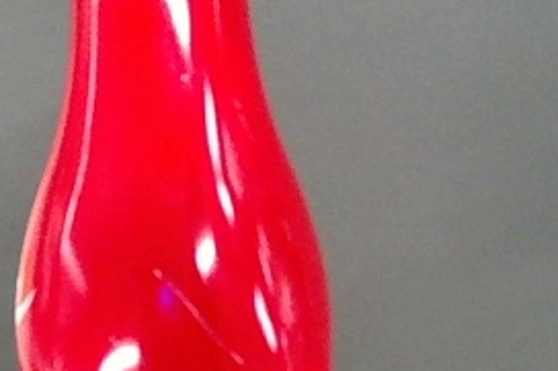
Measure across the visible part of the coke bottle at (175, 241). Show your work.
True span ≈ 4.3 cm
Edges: (25, 241), (314, 241)
Span in the image = 314 - 25 = 289 px
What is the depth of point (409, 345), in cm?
46.2
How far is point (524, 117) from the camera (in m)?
0.43
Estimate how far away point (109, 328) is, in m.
0.11
